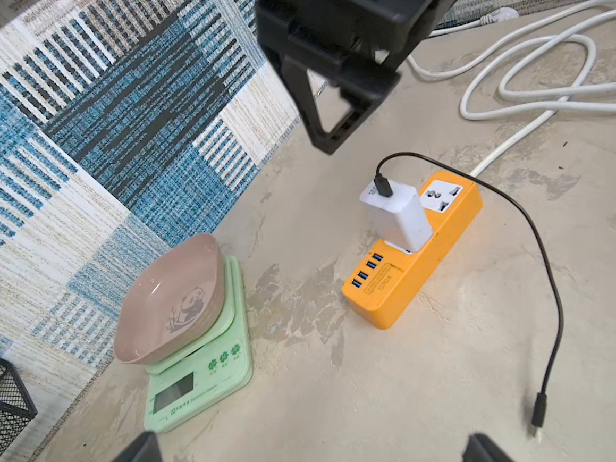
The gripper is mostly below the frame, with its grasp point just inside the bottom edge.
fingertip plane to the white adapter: 21.4 centimeters.
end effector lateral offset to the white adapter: Right by 6.8 centimeters.
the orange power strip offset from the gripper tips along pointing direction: 21.0 centimeters.
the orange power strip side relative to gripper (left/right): Right.
